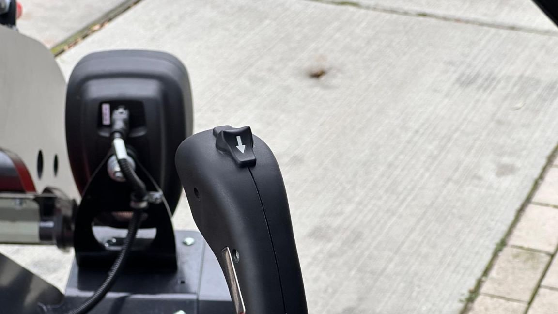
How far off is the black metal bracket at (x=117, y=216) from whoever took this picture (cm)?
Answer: 111.3
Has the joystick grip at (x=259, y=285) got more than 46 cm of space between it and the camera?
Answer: yep
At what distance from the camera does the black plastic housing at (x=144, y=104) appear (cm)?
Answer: 109.1
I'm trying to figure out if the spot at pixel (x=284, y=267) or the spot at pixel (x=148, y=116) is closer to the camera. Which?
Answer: spot at pixel (x=284, y=267)
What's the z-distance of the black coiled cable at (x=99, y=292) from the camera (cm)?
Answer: 103.2
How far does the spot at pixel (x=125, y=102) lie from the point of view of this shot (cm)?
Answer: 109.4
